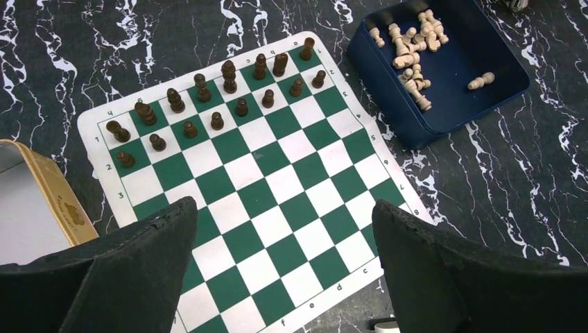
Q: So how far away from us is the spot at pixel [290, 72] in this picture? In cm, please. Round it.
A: 41
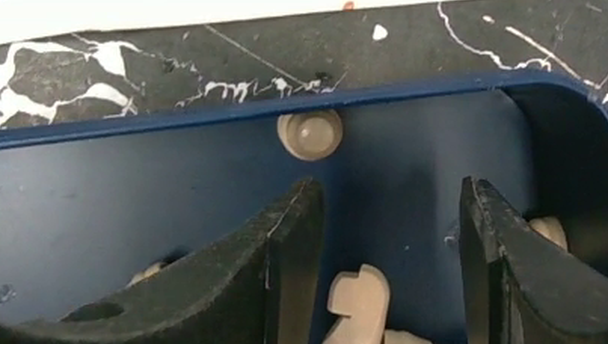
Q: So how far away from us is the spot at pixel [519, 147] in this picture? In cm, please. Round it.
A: 19
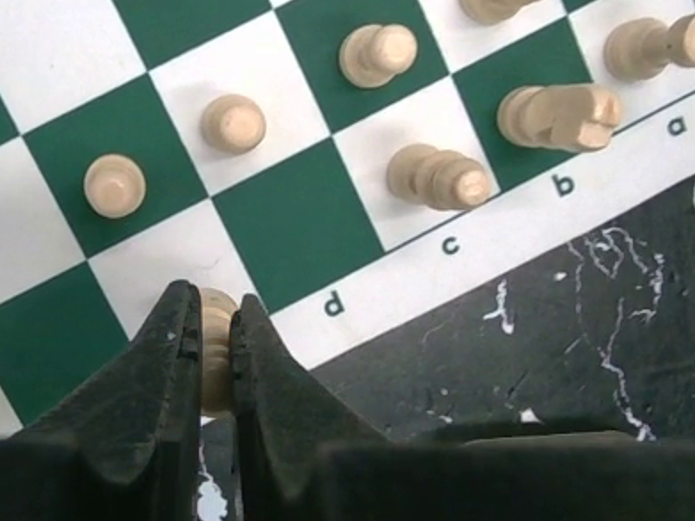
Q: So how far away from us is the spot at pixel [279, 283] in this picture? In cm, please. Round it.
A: 21
